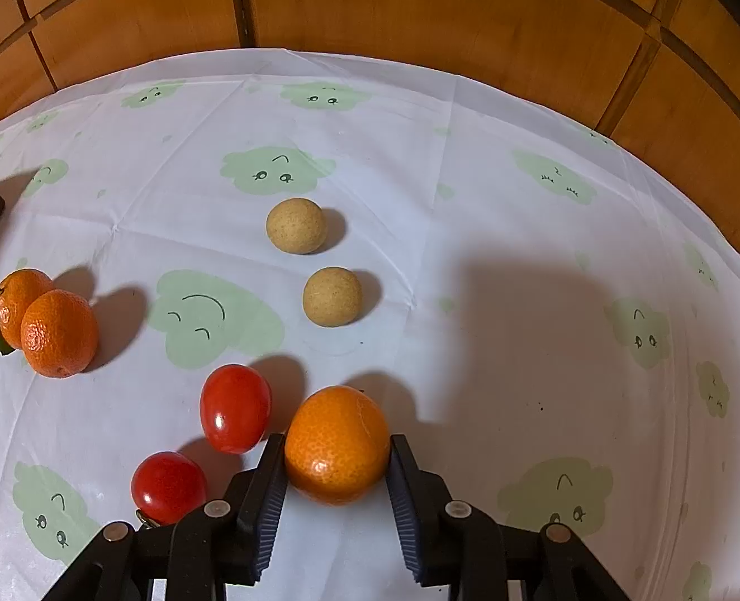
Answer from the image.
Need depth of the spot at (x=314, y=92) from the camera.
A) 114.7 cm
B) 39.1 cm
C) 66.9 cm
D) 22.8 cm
D
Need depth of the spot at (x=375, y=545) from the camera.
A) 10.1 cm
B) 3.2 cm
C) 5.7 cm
A
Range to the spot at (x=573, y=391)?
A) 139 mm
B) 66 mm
A
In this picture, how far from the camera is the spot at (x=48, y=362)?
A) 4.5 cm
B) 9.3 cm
B
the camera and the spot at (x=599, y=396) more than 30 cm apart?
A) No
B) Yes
A
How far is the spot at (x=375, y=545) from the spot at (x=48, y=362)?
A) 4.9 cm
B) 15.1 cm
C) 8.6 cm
B
